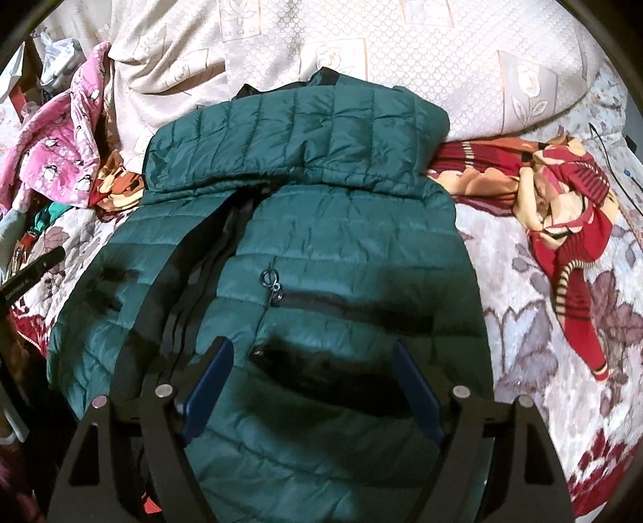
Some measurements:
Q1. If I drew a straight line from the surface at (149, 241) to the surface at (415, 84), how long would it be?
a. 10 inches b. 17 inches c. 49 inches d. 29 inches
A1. b.

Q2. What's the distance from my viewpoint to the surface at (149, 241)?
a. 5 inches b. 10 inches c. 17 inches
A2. b.

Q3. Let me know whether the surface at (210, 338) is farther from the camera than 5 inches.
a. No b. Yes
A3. b.

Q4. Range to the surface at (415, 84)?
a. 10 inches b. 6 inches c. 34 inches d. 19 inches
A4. a.

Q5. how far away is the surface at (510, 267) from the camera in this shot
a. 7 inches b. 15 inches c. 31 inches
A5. a.

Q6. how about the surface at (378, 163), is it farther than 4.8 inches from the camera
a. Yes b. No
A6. a.

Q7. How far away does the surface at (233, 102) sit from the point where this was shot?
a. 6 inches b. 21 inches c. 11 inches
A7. c.

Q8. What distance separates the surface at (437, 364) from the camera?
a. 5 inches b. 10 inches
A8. a.

